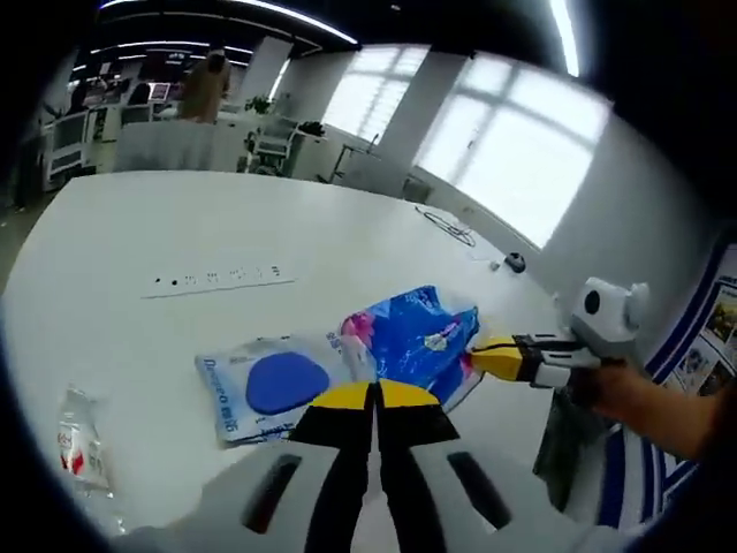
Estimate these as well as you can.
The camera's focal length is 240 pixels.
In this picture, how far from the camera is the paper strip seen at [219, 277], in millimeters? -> 354
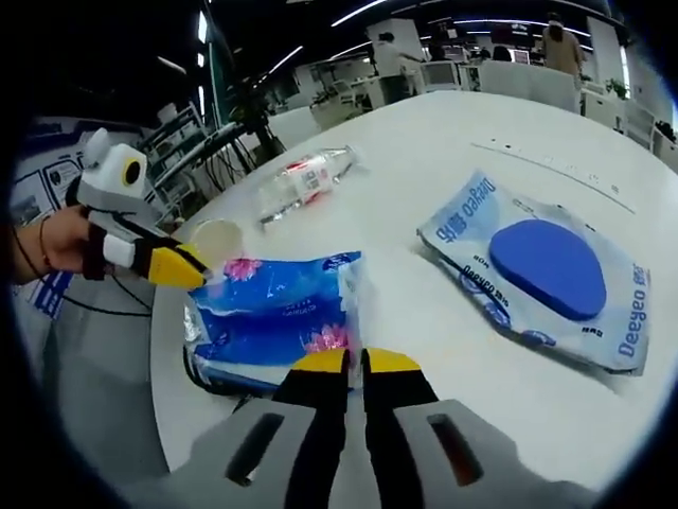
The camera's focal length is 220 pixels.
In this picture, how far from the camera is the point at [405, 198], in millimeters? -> 241
